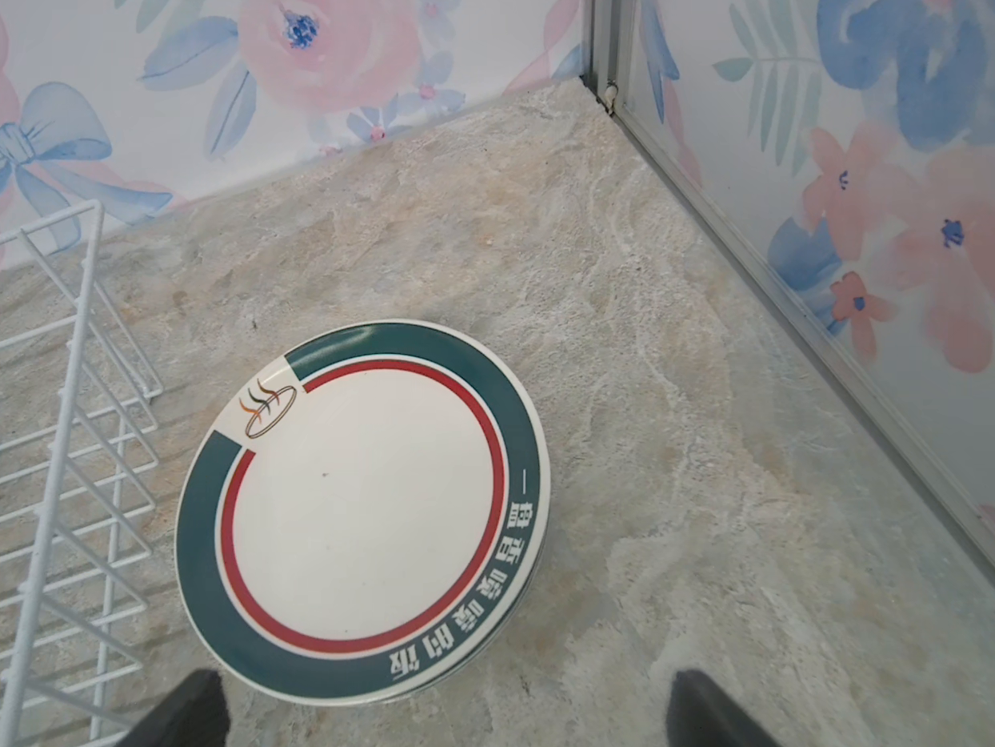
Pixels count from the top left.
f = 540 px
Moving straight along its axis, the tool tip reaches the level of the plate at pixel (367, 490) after 6.2 inches.
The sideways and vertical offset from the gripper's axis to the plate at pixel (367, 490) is 1.4 inches left and 2.9 inches down.
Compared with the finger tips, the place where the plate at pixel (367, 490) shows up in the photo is higher.
